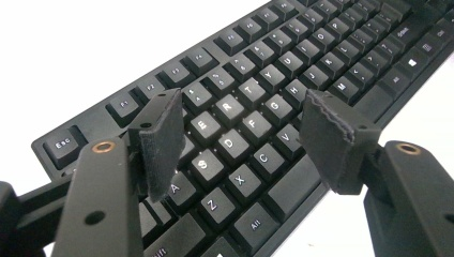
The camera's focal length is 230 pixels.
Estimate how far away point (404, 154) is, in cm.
6.3
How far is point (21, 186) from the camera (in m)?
0.133
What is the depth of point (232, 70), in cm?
15.4
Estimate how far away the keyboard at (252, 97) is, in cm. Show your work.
True size ~ 12.9 cm
Opposite edges: (215, 34), (315, 202)
Apparent size = sqrt((315 - 215)**2 + (202 - 34)**2) = 196 px
Depth = focal length * true size / apparent size = 230 * 12.9 / 196 = 15.1 cm
